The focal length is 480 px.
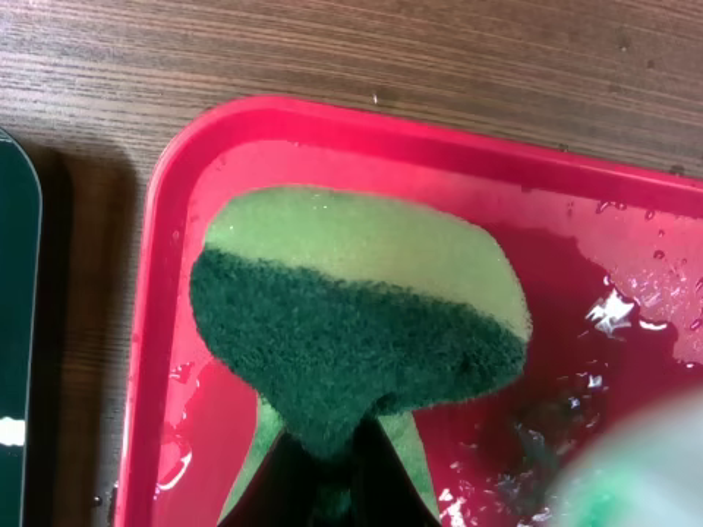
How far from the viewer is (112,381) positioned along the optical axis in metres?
0.206

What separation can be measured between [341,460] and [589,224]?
18.6 cm

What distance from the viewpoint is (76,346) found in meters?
0.201

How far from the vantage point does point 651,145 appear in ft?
0.720

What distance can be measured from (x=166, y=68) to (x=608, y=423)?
26.4 cm

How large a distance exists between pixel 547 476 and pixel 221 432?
16.5 cm

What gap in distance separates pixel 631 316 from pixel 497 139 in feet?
0.373

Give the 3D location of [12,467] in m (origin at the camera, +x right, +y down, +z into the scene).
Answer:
(-0.153, 0.092, 0.207)

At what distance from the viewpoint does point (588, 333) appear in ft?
0.756

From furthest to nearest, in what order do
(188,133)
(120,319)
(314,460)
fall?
(120,319) → (188,133) → (314,460)

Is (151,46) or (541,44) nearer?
(151,46)

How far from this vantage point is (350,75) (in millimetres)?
196

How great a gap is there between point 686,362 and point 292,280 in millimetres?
248

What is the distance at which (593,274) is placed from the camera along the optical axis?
0.737ft

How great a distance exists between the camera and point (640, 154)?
0.721ft

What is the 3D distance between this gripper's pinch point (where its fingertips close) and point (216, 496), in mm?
161

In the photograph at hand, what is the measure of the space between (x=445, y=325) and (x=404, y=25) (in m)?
0.162

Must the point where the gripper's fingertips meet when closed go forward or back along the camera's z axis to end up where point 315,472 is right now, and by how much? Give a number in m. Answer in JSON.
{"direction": "back", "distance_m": 0.018}

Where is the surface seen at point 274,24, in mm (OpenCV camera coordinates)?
(-31, -96, 189)

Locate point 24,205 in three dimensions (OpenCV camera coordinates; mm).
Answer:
(-132, -23, 185)

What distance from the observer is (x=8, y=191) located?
18.3 centimetres

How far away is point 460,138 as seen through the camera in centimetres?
19.0

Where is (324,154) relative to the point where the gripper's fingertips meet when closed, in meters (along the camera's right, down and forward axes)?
(-0.007, -0.079, 0.102)

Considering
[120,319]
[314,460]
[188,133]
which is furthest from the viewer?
[120,319]

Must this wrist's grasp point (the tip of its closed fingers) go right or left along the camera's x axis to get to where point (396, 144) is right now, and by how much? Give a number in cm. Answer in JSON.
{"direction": "right", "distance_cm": 2.2}

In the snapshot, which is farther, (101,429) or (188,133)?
(101,429)

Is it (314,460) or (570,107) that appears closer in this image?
(314,460)
